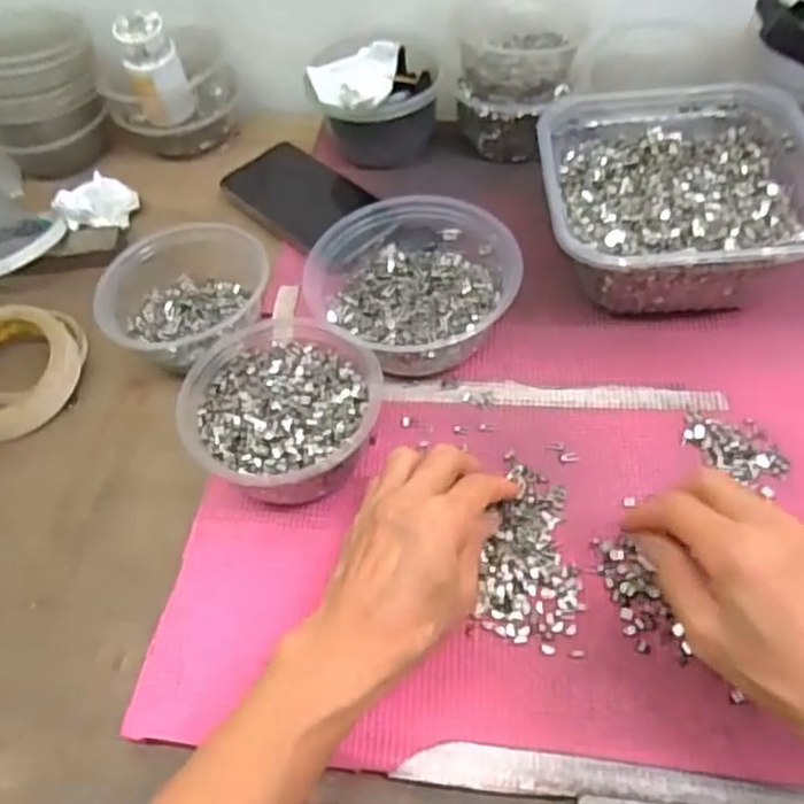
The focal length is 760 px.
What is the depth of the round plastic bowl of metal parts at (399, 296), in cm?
51.9
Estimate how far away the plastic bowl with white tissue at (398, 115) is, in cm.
62.1
